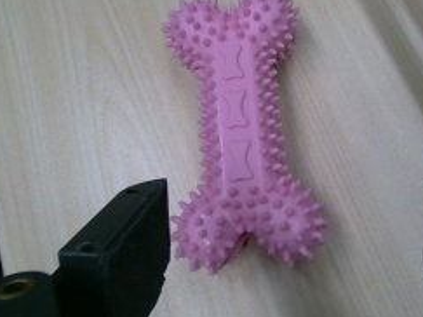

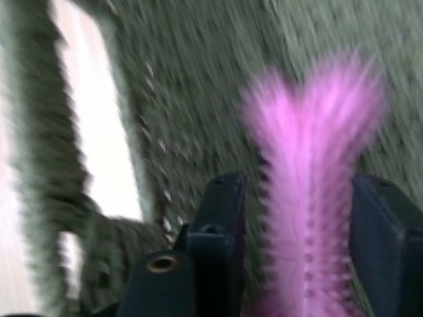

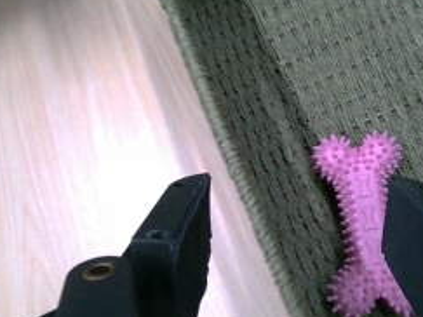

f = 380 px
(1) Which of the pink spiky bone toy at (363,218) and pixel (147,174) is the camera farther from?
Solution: Of the pink spiky bone toy at (363,218) and pixel (147,174), the one with the larger depth is pixel (147,174).
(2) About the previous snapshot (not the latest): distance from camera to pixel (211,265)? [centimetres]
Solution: Pixel (211,265) has a depth from the camera of 7 cm.
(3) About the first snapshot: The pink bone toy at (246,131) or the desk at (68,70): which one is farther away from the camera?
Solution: Of the pink bone toy at (246,131) and the desk at (68,70), the more remote from the camera is the desk.
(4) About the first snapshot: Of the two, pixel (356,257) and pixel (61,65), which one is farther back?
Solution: Checking pixel (356,257) against pixel (61,65), the farther from the camera turns out to be pixel (61,65).
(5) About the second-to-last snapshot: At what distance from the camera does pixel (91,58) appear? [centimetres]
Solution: The scene depth at pixel (91,58) is 25 cm.
